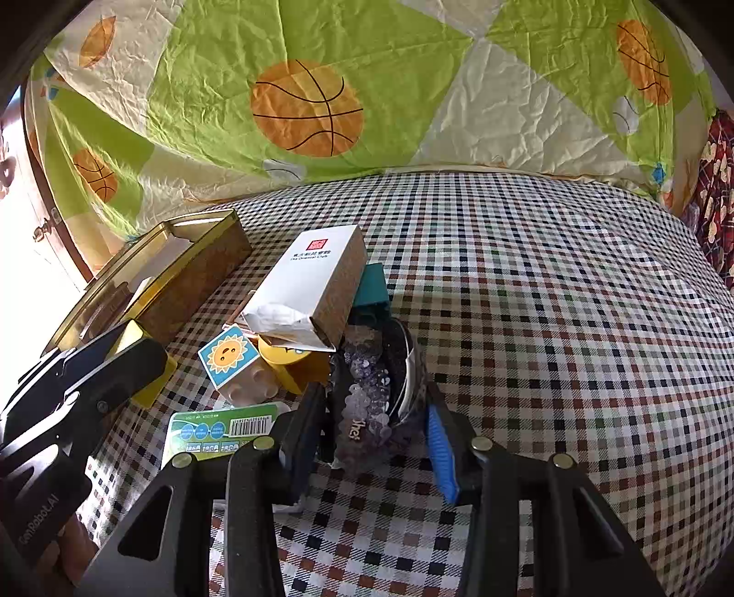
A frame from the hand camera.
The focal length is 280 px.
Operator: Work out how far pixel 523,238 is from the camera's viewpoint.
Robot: 23.0 cm
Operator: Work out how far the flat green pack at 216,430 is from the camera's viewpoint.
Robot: 11.5 cm
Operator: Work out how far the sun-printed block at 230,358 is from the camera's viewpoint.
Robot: 13.9 cm
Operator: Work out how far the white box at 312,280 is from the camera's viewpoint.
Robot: 13.1 cm
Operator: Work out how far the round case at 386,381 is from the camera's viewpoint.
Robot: 11.1 cm
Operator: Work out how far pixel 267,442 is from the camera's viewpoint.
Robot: 7.6 cm
